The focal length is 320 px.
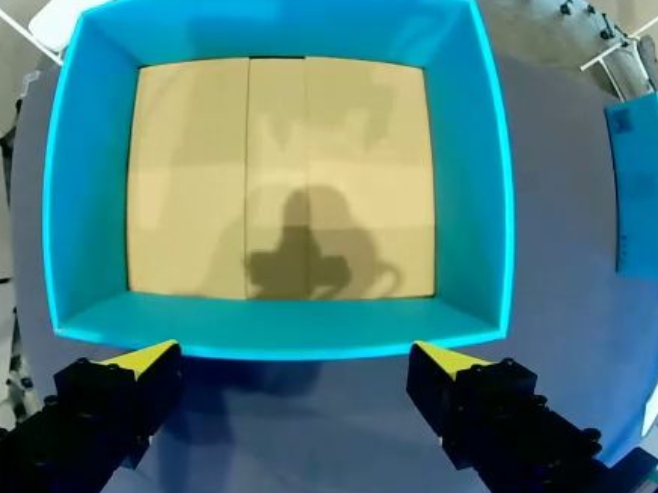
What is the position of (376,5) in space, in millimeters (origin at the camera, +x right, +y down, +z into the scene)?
(49, -216, 226)

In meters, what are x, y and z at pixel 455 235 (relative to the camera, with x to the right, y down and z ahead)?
(0.130, -0.009, 0.310)

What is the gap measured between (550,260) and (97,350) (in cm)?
63.5

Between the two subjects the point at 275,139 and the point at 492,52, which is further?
the point at 492,52

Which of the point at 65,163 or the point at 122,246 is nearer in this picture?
the point at 65,163

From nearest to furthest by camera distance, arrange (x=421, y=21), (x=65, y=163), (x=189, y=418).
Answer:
(x=65, y=163) < (x=421, y=21) < (x=189, y=418)

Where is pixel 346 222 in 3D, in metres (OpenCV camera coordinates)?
(0.019, -0.026, 0.344)

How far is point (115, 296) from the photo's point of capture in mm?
288

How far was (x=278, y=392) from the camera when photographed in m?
0.351

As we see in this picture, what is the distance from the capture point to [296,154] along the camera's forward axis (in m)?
0.333

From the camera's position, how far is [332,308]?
31.5cm

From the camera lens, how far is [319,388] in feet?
1.169

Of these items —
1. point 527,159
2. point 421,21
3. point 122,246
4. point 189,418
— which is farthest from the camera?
point 527,159

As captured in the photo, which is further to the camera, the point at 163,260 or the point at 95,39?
the point at 163,260

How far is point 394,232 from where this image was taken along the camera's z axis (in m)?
0.350

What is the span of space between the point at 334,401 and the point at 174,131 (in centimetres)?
37.2

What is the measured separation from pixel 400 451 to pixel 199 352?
0.339 meters

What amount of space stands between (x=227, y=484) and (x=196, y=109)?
51.1 centimetres

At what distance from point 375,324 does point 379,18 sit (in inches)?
11.17

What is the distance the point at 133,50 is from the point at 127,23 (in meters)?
0.059

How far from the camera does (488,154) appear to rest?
0.236 meters

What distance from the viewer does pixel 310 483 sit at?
0.366m

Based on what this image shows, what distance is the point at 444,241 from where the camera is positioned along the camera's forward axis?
0.335 metres
